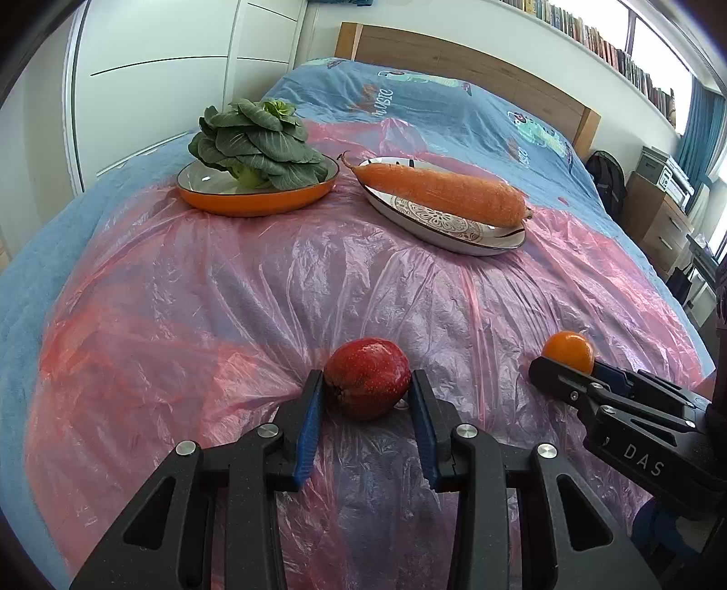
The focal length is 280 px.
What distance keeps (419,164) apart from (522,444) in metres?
0.343

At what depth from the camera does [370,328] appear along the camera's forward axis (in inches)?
5.60

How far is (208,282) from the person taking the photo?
0.439 ft

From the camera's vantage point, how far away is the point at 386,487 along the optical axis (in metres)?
0.091

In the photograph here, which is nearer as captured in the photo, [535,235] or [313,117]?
[535,235]

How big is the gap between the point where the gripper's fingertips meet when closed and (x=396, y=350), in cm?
2.9

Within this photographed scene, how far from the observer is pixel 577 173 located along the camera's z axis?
2.786 feet

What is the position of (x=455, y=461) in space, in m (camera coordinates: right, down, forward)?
(0.025, 0.044, 0.067)

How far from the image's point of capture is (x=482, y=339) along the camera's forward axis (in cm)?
15.3

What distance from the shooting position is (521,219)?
0.260 meters

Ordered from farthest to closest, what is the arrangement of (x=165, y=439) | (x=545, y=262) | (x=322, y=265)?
(x=545, y=262) > (x=322, y=265) > (x=165, y=439)

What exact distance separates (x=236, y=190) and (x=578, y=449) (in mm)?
336

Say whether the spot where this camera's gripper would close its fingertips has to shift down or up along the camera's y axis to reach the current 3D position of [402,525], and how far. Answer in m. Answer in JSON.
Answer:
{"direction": "down", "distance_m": 0.047}

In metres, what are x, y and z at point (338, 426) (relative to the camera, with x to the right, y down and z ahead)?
(-0.010, 0.049, 0.105)

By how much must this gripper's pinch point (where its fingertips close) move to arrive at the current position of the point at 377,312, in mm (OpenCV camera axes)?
(7, -32, 19)

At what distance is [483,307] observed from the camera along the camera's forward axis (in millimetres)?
173

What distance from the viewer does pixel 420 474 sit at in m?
0.097

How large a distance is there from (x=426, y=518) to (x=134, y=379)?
0.131 m

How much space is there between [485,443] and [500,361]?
0.089 m

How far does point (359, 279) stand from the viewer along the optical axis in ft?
0.538

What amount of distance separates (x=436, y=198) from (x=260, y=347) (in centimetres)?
19.9

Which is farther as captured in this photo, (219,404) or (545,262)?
(545,262)

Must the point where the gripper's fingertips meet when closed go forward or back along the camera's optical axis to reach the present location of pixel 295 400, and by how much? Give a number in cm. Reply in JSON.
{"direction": "back", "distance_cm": 3.8}

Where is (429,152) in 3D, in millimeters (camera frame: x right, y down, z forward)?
(100, -240, 380)

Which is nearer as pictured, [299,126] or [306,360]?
[306,360]

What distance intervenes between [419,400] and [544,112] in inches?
68.35

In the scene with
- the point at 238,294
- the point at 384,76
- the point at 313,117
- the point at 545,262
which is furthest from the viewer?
the point at 384,76
